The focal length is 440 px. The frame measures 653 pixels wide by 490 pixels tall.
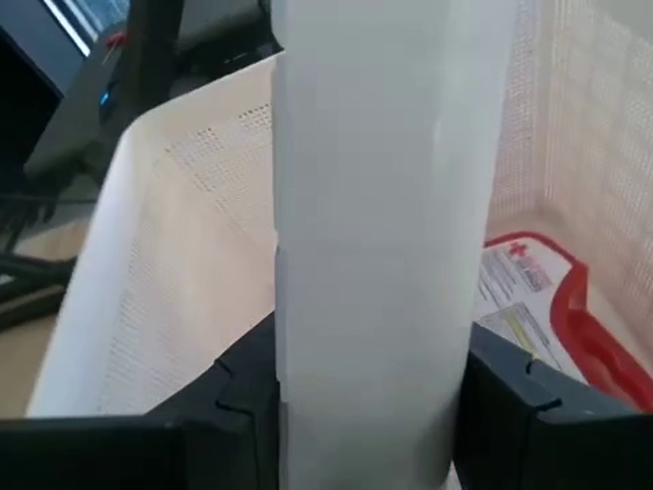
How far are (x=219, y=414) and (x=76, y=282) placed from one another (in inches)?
6.77

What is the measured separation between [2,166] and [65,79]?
666mm

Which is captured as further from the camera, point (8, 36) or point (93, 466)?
point (8, 36)

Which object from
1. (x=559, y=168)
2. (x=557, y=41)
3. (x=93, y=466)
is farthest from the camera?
(x=559, y=168)

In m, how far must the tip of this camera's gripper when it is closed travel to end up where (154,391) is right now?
0.150

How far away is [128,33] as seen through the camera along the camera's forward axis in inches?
16.36

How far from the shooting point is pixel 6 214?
2.863m

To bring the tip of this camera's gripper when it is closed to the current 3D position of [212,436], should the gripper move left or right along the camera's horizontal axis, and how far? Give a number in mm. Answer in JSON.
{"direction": "left", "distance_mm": 22}

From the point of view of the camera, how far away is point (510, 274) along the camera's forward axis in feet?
0.904

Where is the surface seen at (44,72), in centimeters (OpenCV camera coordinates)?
(-150.3, -91.6, 232.2)

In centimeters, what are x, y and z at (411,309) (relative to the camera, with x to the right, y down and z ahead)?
(1.3, 1.0, 6.5)

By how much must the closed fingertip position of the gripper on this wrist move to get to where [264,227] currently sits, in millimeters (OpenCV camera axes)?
(-62, -33, 262)

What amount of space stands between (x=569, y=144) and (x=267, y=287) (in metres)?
0.264

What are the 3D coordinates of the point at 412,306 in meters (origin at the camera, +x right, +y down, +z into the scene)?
(0.013, 0.009, 0.065)

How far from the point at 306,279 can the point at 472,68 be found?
0.036m

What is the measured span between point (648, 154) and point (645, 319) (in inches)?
4.12

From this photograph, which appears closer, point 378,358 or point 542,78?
point 378,358

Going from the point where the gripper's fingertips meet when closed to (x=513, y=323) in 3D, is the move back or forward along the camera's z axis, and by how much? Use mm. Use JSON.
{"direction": "forward", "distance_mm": 146}

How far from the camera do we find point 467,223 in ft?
0.206

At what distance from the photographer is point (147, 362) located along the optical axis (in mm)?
217

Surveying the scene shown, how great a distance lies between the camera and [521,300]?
10.32 inches

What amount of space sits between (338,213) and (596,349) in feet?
0.769

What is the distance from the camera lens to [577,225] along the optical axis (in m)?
0.343

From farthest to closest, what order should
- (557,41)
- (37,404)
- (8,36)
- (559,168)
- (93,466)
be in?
(8,36), (559,168), (557,41), (37,404), (93,466)

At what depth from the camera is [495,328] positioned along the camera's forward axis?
0.257 metres

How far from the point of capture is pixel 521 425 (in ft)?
0.202

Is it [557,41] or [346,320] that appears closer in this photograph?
[346,320]
